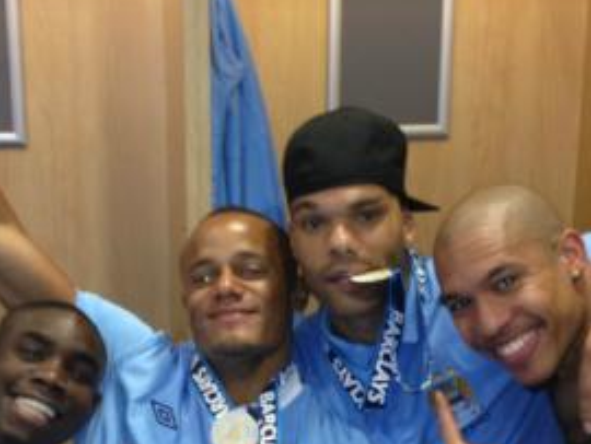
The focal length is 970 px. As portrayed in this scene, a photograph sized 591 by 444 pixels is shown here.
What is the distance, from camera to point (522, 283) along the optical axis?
1.63 m

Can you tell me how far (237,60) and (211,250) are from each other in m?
0.87

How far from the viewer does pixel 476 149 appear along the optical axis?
3039 millimetres

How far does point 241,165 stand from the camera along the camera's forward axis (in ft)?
8.18

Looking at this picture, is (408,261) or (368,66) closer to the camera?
(408,261)

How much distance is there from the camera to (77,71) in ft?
9.25

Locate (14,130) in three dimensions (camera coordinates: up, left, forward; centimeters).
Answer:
(26, 80, 277)

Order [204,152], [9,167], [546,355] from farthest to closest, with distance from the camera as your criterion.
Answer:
[9,167] → [204,152] → [546,355]

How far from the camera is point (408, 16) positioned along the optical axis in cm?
293

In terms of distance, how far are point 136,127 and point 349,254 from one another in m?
1.27

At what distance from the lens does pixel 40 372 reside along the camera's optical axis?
1.66 meters

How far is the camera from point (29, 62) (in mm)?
2787

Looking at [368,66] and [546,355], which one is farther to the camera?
[368,66]

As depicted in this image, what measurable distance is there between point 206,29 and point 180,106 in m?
0.22

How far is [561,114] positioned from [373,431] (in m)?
1.59

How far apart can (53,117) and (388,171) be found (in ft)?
4.27

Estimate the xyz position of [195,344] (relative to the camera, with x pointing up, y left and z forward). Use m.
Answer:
(-0.23, 0.18, 1.79)

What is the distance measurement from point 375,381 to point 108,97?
1.41m

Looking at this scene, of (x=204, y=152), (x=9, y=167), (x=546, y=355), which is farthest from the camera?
(x=9, y=167)

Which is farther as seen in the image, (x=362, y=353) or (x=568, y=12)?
(x=568, y=12)

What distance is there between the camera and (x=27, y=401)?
5.37ft

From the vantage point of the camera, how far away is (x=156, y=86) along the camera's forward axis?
2870 mm

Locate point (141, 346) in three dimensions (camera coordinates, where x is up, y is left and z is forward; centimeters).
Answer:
(-24, 30, 185)
